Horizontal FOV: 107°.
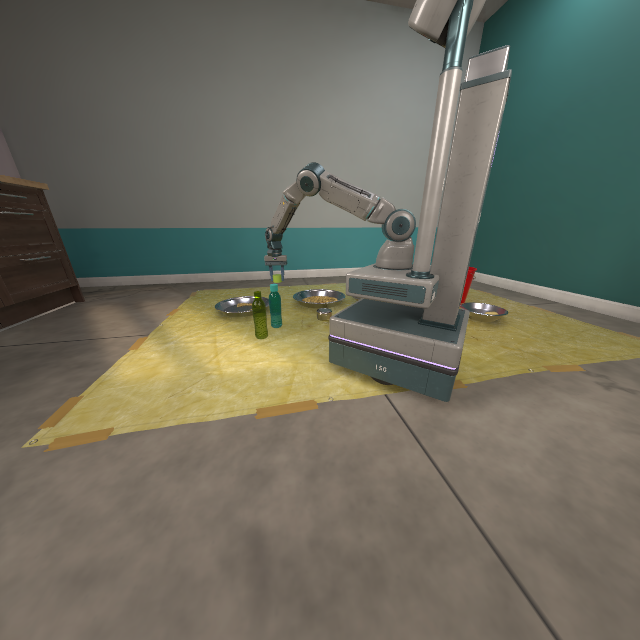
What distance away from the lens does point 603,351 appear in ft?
3.989

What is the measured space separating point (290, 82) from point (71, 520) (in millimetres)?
3339

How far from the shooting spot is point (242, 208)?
8.651ft

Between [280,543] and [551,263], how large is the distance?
2.784 meters

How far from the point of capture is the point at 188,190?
8.130 feet

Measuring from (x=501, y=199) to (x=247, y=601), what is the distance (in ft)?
10.966

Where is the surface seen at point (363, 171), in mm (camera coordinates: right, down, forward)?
(508, -1733, 2752)

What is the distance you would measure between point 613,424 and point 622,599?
0.582 m

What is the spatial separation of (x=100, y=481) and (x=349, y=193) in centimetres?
113.9

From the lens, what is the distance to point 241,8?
6.841ft

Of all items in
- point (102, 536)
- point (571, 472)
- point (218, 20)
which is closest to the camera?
point (102, 536)

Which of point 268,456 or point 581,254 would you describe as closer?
point 268,456

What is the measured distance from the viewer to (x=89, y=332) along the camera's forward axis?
146.0 cm

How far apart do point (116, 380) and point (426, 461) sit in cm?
121.1

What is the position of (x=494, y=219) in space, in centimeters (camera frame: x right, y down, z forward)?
(187.6, -108.0, 253.5)

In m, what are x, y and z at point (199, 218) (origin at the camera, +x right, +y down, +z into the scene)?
(-1.322, -1.114, 2.588)

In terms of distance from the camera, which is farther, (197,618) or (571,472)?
(571,472)

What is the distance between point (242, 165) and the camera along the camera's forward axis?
2495 mm

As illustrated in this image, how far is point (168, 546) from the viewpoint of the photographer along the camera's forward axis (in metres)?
0.478

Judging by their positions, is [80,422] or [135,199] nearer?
[80,422]

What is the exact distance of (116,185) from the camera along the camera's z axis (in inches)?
92.31

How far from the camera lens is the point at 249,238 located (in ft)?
9.057

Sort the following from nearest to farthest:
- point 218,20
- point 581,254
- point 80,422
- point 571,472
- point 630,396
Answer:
1. point 571,472
2. point 80,422
3. point 630,396
4. point 581,254
5. point 218,20
